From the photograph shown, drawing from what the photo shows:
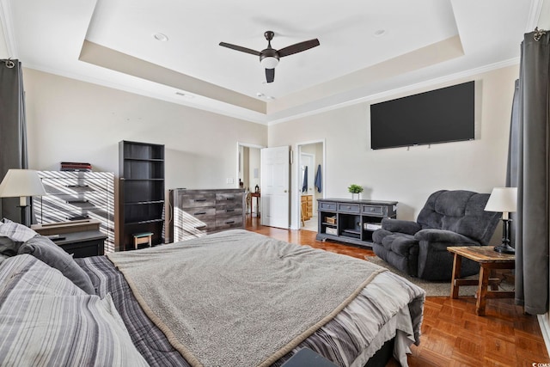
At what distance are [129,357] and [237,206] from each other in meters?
4.68

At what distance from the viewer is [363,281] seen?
54.6 inches

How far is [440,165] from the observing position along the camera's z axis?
3.82m

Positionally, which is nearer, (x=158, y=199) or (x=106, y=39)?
(x=106, y=39)

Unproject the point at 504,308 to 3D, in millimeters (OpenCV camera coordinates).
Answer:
(2127, 1165, 2264)

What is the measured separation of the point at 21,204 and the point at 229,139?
3.89 metres

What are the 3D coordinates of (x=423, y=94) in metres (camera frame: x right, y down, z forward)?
(2.40, -1.43, 3.94)

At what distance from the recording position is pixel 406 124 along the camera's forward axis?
412 cm

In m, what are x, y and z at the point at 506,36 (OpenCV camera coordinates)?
(2.56, -1.62, 2.69)

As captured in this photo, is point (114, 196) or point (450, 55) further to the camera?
point (114, 196)

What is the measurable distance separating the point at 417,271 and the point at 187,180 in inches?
165

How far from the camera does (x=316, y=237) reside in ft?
16.1

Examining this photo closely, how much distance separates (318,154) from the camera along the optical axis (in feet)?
28.2

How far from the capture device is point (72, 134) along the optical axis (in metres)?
3.67

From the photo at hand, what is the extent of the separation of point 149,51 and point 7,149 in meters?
2.09

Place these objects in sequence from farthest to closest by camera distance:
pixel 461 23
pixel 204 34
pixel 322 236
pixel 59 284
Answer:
pixel 322 236
pixel 204 34
pixel 461 23
pixel 59 284

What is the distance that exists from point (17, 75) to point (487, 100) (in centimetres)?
555

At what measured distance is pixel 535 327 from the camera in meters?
1.97

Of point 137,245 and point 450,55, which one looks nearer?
point 450,55

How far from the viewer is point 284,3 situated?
252cm

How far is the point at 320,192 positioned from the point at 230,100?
474 cm

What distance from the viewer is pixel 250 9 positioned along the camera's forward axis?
8.58 ft

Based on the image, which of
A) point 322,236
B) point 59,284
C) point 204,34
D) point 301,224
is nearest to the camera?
point 59,284
